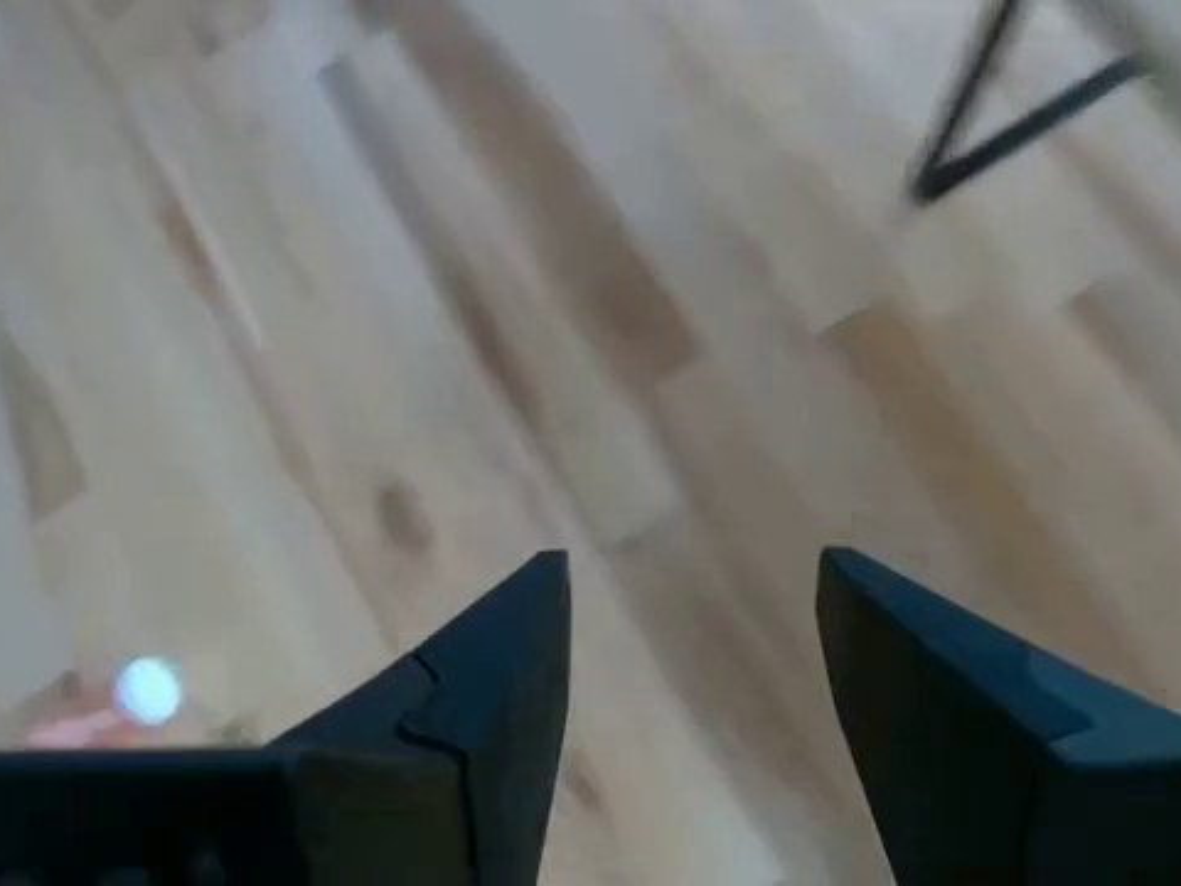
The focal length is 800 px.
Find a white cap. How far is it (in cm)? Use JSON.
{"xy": [148, 690], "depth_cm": 32.9}
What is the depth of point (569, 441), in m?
0.346
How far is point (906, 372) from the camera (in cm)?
33.9
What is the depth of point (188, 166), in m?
0.392
